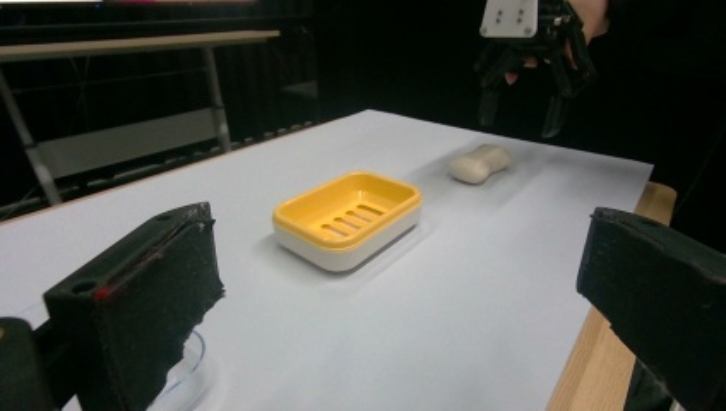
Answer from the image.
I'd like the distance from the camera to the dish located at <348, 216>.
0.373 m

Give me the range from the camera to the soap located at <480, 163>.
0.448 m

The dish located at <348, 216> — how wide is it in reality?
0.137 m

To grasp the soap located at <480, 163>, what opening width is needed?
0.042 m

